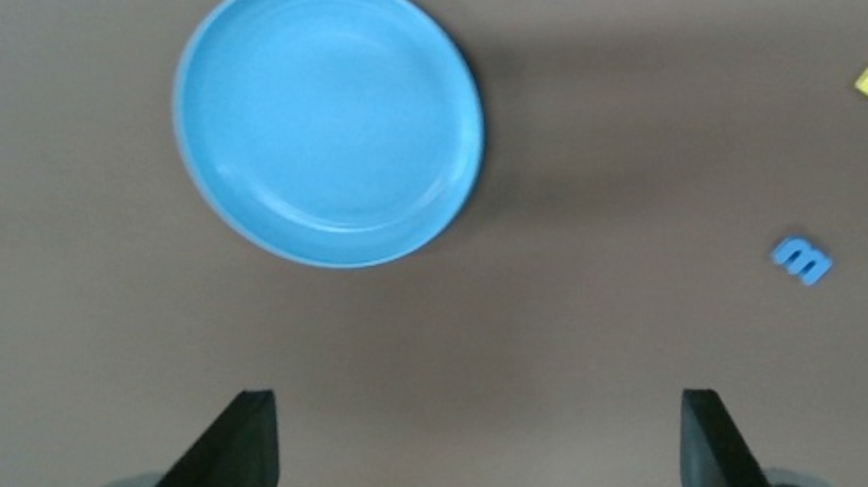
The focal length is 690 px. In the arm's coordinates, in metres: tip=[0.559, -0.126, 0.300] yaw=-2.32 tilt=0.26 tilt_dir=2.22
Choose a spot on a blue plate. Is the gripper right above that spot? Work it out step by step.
Blue plate: at (328, 115)
Where the gripper would land: (528, 84)
Offset right in the image ≈ -0.132 m
Offset up in the image ≈ -0.019 m
Image right, in the arm's axes = (cos(yaw), sin(yaw)) = (cos(-2.32), sin(-2.32)) = (-0.681, -0.732)
Image up, in the arm's axes = (-sin(yaw), cos(yaw)) = (0.732, -0.681)
Move = offset right × image right + offset up × image up = -0.132 × (-0.681, -0.732) + (-0.019) × (0.732, -0.681) = (0.076, 0.110) m
Goal = tip + move = (0.559, -0.126) + (0.076, 0.110) = (0.635, -0.016) m
Distance to move = √(0.076² + 0.110²) = 0.134 m
Lined up (within 0.02 m)? 0.134 ≥ 0.02, so no
